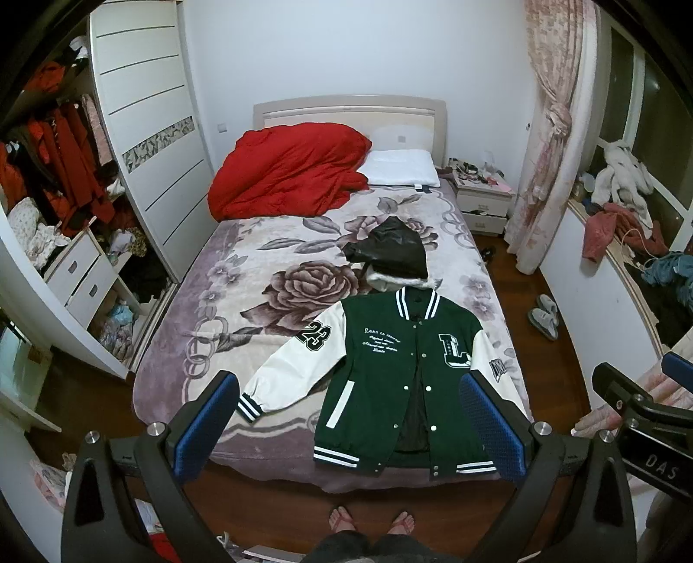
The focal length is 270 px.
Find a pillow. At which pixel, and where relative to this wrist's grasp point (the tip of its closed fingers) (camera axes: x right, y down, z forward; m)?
[400, 169], offset (0.393, -0.964, 1.688)

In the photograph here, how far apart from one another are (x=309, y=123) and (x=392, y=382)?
1.891 m

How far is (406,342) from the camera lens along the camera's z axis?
0.862 metres

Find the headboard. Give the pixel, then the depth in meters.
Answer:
(346, 110), 1.855 meters

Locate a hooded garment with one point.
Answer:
(392,255)

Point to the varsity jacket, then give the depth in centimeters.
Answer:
(403, 381), 77.1 centimeters

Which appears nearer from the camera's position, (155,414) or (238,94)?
(155,414)

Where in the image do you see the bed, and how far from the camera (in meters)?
(242, 303), 1.003 meters

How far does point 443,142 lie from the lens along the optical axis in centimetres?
199.7

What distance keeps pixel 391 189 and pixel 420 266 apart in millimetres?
928

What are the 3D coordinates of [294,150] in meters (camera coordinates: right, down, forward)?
(-0.361, -0.961, 1.582)

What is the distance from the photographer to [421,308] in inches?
36.83

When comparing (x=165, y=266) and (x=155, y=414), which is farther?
(x=165, y=266)

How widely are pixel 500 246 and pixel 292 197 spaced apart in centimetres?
196.2

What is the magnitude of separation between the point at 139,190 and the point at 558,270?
130.18 inches

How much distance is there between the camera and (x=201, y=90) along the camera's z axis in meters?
1.658

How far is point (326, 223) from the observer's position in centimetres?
131.2

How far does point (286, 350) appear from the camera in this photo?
0.845 metres

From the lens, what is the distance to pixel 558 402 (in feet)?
4.180

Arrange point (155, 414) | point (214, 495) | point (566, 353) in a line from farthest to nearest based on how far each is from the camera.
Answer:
point (566, 353) → point (214, 495) → point (155, 414)

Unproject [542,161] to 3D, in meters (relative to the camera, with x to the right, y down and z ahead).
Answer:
(1.434, -0.973, 1.404)

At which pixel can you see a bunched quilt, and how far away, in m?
(286, 169), 1.555 m

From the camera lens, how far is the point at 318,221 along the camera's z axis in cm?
133.1
